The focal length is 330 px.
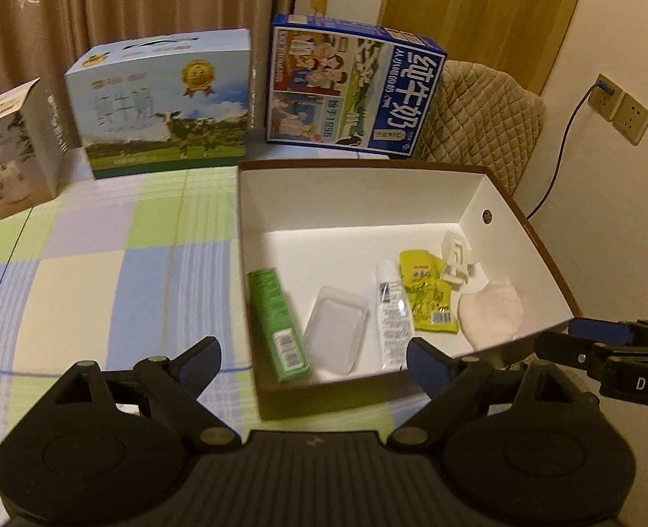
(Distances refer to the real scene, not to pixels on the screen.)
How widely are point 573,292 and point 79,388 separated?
3.011ft

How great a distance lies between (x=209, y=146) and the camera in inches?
18.51

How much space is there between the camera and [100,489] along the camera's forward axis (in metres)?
0.037

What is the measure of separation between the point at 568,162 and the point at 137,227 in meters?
0.922

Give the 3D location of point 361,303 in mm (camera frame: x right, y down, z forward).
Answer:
(45, 48, 390)

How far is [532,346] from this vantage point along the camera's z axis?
30.0 centimetres

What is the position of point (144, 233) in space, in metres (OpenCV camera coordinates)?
(-0.244, -0.040, 0.402)

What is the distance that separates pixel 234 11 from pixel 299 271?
117.8 centimetres

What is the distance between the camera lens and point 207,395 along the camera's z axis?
29.6cm

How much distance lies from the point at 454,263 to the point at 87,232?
1.690ft

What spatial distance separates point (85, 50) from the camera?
0.832 meters

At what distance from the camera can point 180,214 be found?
433mm

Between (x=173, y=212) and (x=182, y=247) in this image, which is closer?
(x=182, y=247)

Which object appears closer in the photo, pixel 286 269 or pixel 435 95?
pixel 286 269

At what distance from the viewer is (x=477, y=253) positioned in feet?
1.528

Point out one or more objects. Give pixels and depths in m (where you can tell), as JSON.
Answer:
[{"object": "green carton", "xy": [278, 321], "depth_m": 0.296}, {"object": "white tube", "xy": [391, 311], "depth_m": 0.370}, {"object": "clear plastic tray", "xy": [336, 328]}, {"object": "yellow packet", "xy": [429, 293], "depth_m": 0.392}, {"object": "white-lined brown box", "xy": [354, 193], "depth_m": 0.408}, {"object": "blue milk box", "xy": [354, 83], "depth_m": 0.478}]

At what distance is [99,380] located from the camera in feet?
0.236

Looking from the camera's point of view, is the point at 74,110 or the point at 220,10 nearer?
the point at 74,110
